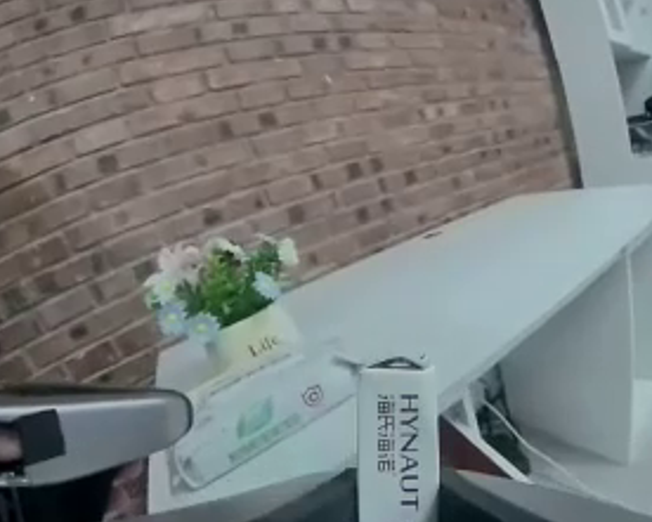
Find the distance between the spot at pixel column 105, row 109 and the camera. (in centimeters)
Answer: Around 69.9 centimeters.
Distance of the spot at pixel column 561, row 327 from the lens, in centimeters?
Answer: Close to 74.7 centimeters.
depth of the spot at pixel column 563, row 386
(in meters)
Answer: Around 0.793 meters.
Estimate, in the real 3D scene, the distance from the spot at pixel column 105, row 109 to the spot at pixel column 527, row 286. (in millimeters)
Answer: 855 millimeters or so.
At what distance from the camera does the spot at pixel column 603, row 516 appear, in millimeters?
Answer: About 52 millimeters.
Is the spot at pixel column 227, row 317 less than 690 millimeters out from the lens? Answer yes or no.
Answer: yes
